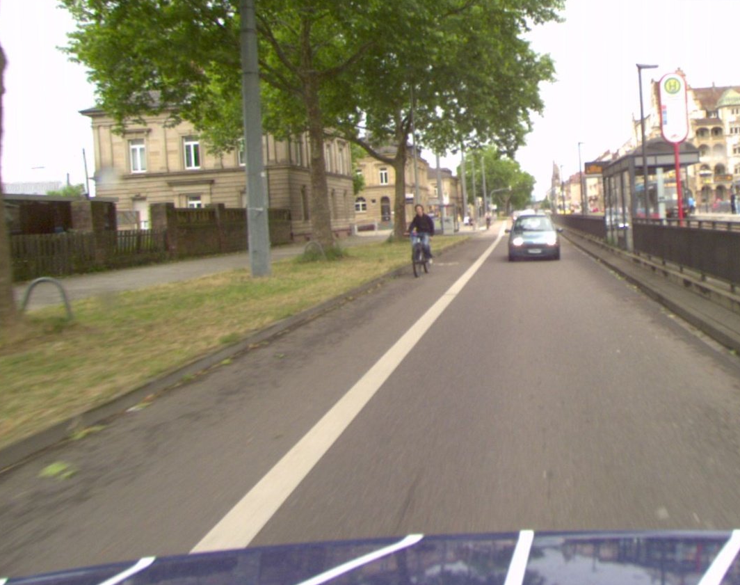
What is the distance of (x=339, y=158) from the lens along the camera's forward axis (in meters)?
54.4

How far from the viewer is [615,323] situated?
8707mm

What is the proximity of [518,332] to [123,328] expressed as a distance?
5.96 meters

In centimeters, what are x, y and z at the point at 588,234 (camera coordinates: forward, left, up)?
(2630, -960, 243)

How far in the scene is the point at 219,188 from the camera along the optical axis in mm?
45068

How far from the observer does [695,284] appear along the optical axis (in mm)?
9412

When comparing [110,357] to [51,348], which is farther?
[51,348]

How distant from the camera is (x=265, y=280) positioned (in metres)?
18.0

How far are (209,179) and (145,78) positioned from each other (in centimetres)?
2407

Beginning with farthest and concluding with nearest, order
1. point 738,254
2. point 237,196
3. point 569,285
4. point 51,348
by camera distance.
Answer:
point 237,196, point 569,285, point 51,348, point 738,254

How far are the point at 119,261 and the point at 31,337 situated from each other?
18.1 metres

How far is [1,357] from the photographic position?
28.7 ft

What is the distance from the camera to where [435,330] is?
9365 mm

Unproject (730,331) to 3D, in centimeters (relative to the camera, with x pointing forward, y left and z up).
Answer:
(687, -429, -52)

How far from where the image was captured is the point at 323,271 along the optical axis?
19.9 metres

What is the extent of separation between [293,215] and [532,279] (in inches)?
1222

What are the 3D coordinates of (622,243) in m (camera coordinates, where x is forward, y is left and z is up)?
(17.09, -7.26, 1.33)

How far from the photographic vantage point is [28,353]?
356 inches

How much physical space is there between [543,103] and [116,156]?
29.8 meters

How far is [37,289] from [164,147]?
3761cm

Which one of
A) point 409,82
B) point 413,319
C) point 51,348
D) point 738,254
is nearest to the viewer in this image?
point 738,254

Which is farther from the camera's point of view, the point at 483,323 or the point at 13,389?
the point at 483,323

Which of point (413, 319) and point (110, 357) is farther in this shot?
point (413, 319)
